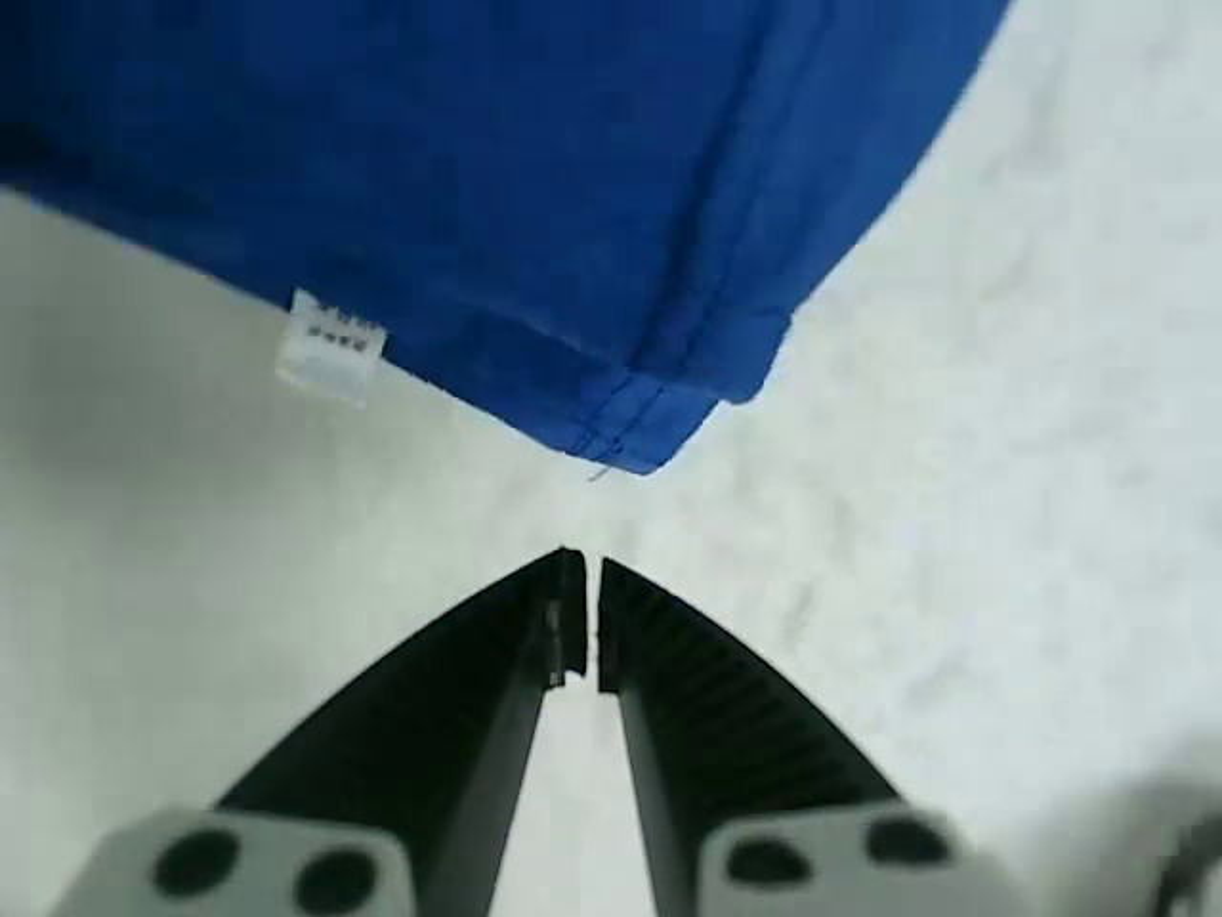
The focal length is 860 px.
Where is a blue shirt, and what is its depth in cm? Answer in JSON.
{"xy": [478, 172], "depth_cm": 13.7}
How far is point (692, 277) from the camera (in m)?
0.139
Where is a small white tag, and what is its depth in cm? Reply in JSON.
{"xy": [329, 342], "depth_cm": 15.0}
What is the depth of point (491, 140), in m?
0.135
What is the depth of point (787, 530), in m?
0.168
